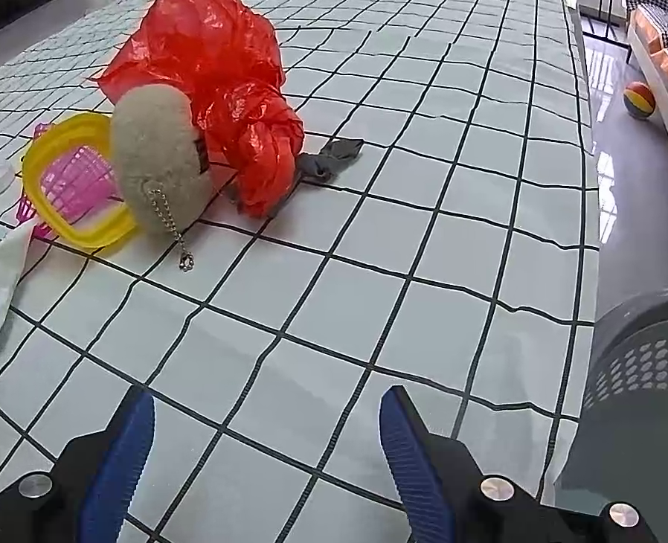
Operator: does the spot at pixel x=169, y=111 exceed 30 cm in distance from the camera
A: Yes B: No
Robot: B: No
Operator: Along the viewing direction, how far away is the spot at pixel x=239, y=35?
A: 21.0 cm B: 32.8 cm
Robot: A: 21.0 cm
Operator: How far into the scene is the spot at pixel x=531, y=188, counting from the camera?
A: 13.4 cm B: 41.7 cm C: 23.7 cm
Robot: C: 23.7 cm
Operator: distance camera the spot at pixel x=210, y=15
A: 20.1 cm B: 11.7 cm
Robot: A: 20.1 cm
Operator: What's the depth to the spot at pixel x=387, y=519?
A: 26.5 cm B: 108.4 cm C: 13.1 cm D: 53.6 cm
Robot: C: 13.1 cm
